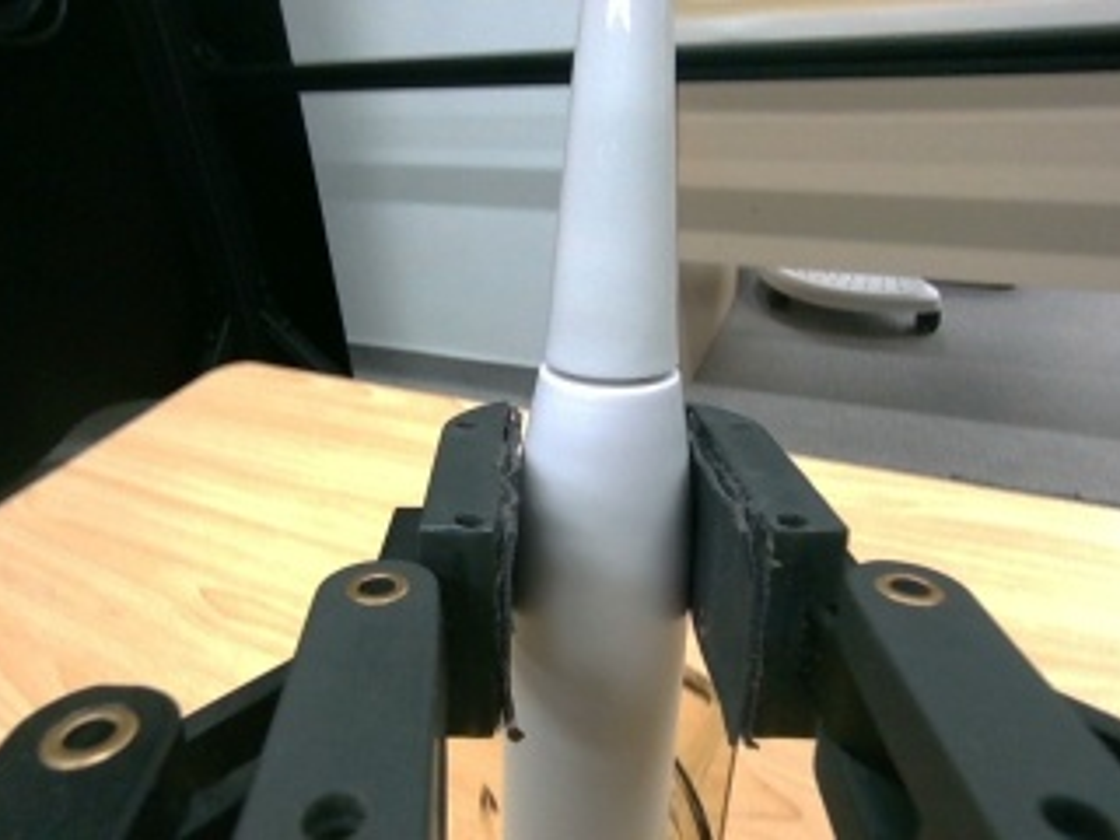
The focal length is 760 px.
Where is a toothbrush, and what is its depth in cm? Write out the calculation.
Pixel: (600, 575)
Opposite edges: (533, 417), (683, 424)
Size in the image = √((683 − 533)² + (424 − 417)²) = 150 px
Actual size ≈ 1.8 cm
Distance = focal length × actual size / size in the image = 760 × 1.8 / 150 = 9.1 cm
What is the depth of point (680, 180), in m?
1.243
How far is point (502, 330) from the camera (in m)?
1.538
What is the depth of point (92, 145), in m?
1.281
